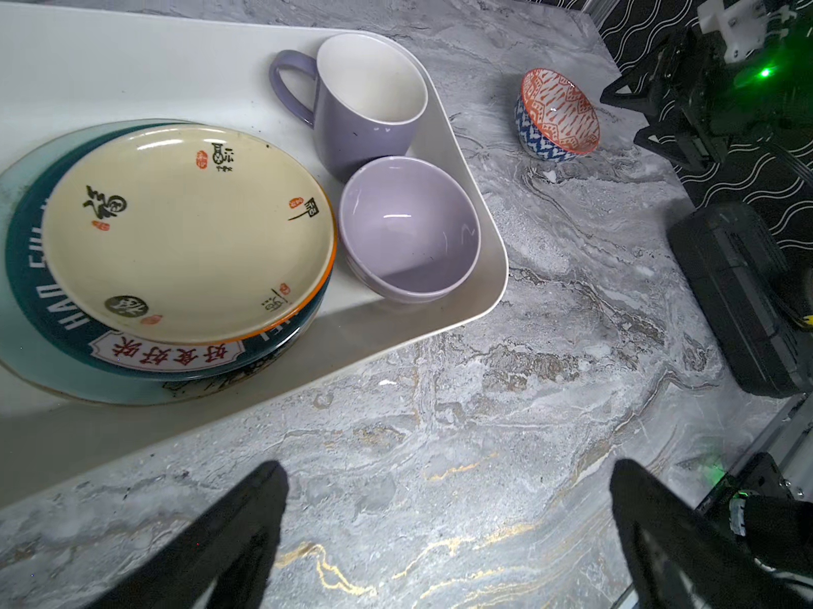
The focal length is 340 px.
Query: Which border of the image, right or left, is farther from the green indicator lights located at (764,72)?
Result: left
Query: To get the green indicator lights located at (764,72) more centred, should the arm rotate the camera a bit left?
Result: no
